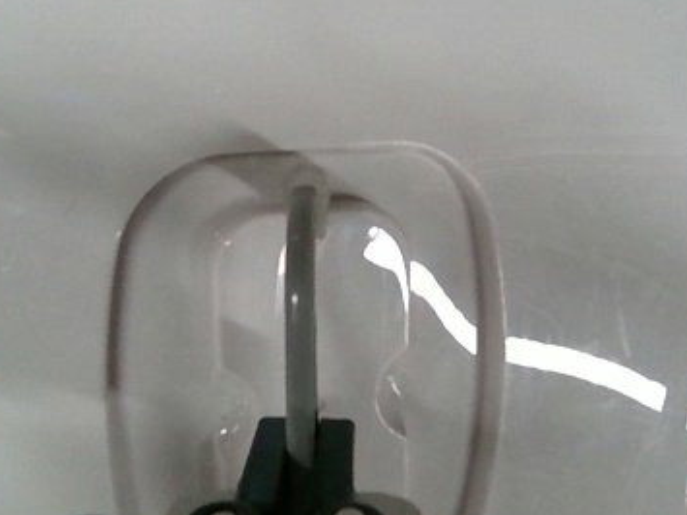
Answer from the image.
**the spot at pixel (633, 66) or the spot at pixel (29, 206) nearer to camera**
the spot at pixel (29, 206)

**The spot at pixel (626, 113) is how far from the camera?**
around 20.2cm

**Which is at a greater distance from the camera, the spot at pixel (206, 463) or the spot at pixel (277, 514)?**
the spot at pixel (206, 463)

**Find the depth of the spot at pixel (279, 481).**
around 14.0cm

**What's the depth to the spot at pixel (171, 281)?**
around 17.8cm

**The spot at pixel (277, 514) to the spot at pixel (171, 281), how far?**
around 6.4cm

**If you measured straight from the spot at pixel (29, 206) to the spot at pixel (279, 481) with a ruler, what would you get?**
around 8.2cm

